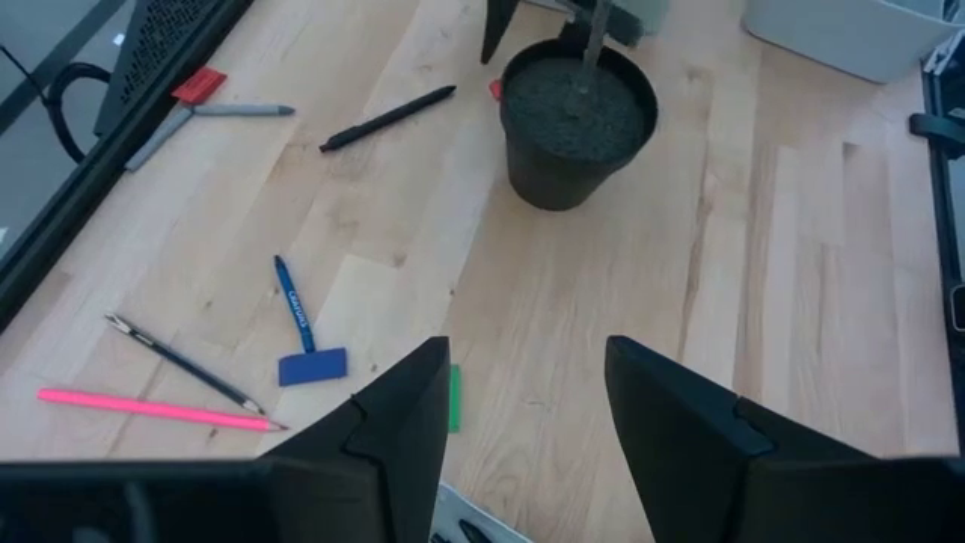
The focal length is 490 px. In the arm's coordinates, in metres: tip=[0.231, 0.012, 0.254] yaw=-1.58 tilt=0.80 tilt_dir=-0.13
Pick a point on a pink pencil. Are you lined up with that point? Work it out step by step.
Pink pencil: pixel (151, 408)
Spot straight below the gripper: (457, 461)
Error right in the image ≈ -0.216 m
Error up in the image ≈ 0.032 m
Image right, in the arm's axes = (cos(yaw), sin(yaw)) = (cos(-1.58), sin(-1.58)) = (-0.009, -1.000)
Image up, in the arm's axes = (-sin(yaw), cos(yaw)) = (1.000, -0.009)
Move = error right × image right + error up × image up = -0.216 × (-0.009, -1.000) + 0.032 × (1.000, -0.009) = (0.034, 0.216) m
New position = tip + move = (0.231, 0.012) + (0.034, 0.216) = (0.265, 0.228) m
Distance to move = √(0.034² + 0.216²) = 0.219 m
Lined up (within 0.02 m)? 0.219 ≥ 0.02, so no
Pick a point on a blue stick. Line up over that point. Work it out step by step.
Blue stick: pixel (290, 296)
Spot straight below the gripper: (457, 461)
Error right in the image ≈ -0.133 m
Error up in the image ≈ 0.118 m
Image right, in the arm's axes = (cos(yaw), sin(yaw)) = (cos(-1.58), sin(-1.58)) = (-0.009, -1.000)
Image up, in the arm's axes = (-sin(yaw), cos(yaw)) = (1.000, -0.009)
Move = error right × image right + error up × image up = -0.133 × (-0.009, -1.000) + 0.118 × (1.000, -0.009) = (0.119, 0.132) m
New position = tip + move = (0.231, 0.012) + (0.119, 0.132) = (0.350, 0.144) m
Distance to move = √(0.119² + 0.132²) = 0.178 m
Lined up before the move (within 0.02 m)? 0.178 ≥ 0.02, so no
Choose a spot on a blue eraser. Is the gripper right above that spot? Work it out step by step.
Blue eraser: pixel (311, 367)
Spot straight below the gripper: (457, 461)
Error right in the image ≈ -0.110 m
Error up in the image ≈ 0.064 m
Image right, in the arm's axes = (cos(yaw), sin(yaw)) = (cos(-1.58), sin(-1.58)) = (-0.009, -1.000)
Image up, in the arm's axes = (-sin(yaw), cos(yaw)) = (1.000, -0.009)
Move = error right × image right + error up × image up = -0.110 × (-0.009, -1.000) + 0.064 × (1.000, -0.009) = (0.065, 0.109) m
New position = tip + move = (0.231, 0.012) + (0.065, 0.109) = (0.296, 0.121) m
Distance to move = √(0.065² + 0.109²) = 0.127 m
Lined up (within 0.02 m)? 0.127 ≥ 0.02, so no
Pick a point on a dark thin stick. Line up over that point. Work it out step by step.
Dark thin stick: pixel (181, 362)
Spot straight below the gripper: (457, 461)
Error right in the image ≈ -0.204 m
Error up in the image ≈ 0.064 m
Image right, in the arm's axes = (cos(yaw), sin(yaw)) = (cos(-1.58), sin(-1.58)) = (-0.009, -1.000)
Image up, in the arm's axes = (-sin(yaw), cos(yaw)) = (1.000, -0.009)
Move = error right × image right + error up × image up = -0.204 × (-0.009, -1.000) + 0.064 × (1.000, -0.009) = (0.066, 0.203) m
New position = tip + move = (0.231, 0.012) + (0.066, 0.203) = (0.297, 0.215) m
Distance to move = √(0.066² + 0.203²) = 0.213 m
Lined up before the move (within 0.02 m)? 0.213 ≥ 0.02, so no
